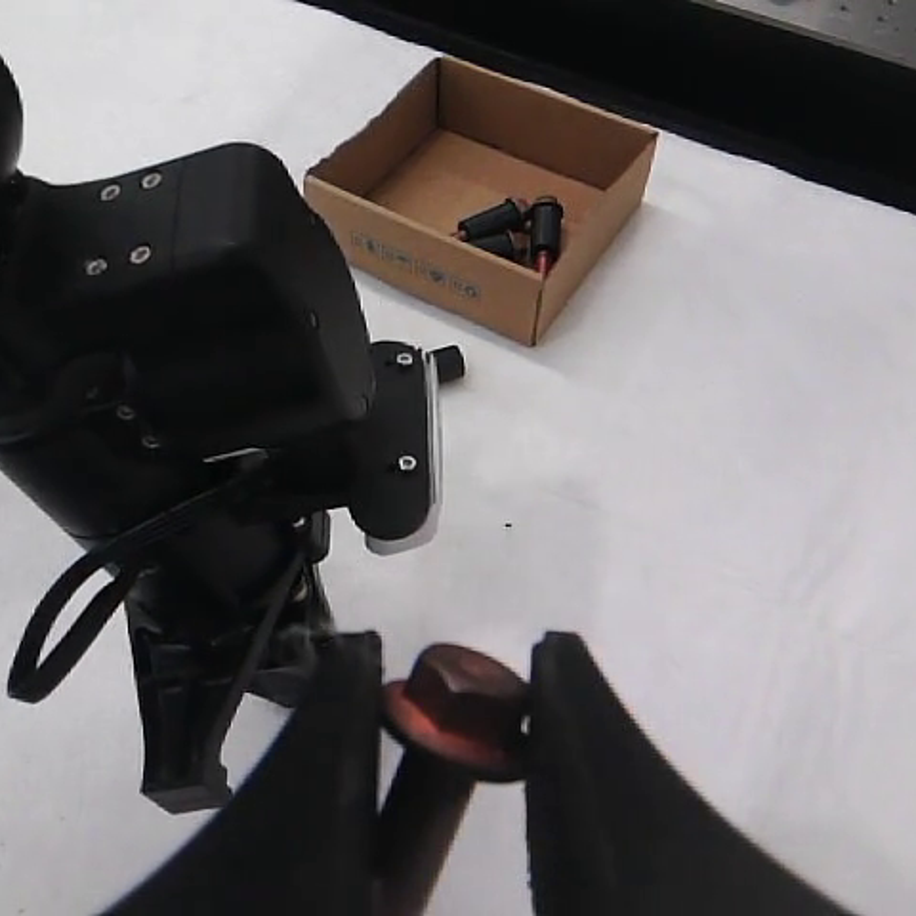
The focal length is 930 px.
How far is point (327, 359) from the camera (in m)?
0.218
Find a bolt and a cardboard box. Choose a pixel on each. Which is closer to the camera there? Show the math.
Bolt: at (455, 712), depth ≈ 10.1 cm
Cardboard box: at (418, 256), depth ≈ 50.9 cm
Depths: 10.1 < 50.9
Closer to the camera: bolt
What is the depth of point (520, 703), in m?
0.098
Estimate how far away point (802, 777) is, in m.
0.387
